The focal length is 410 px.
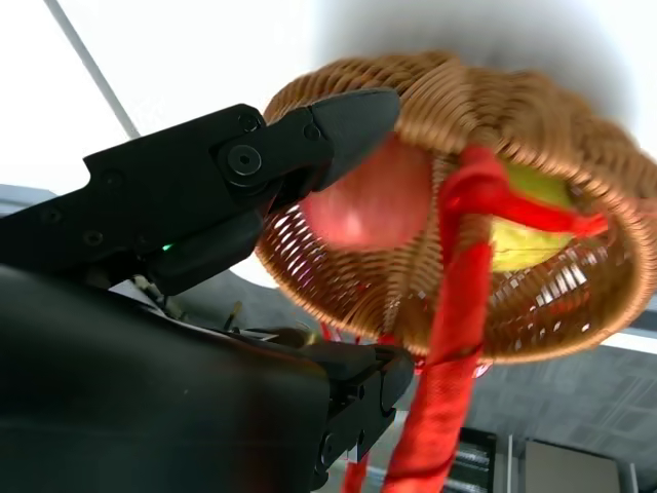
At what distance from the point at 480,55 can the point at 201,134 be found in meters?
0.173

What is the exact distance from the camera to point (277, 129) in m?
0.084

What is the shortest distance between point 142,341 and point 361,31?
0.196m

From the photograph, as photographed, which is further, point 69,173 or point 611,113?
point 69,173

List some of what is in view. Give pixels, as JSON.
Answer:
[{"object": "red apple", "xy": [360, 212]}]

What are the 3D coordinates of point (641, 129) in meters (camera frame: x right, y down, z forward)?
(0.161, -0.062, 0.207)

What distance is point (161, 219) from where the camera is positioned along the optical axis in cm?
6.9

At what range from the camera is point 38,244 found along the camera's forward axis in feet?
0.203

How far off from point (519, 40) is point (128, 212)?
0.196 metres

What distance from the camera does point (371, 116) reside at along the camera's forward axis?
99mm

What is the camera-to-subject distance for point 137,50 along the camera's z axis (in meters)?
0.247

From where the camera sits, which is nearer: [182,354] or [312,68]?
[182,354]

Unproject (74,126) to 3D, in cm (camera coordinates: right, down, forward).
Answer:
(-20.7, -9.9, 32.3)

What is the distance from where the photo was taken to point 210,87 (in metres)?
0.257

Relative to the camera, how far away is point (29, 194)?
433mm

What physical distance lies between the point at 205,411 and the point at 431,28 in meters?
0.198

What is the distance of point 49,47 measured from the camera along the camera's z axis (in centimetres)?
26.3

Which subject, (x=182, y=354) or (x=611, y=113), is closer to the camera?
(x=182, y=354)
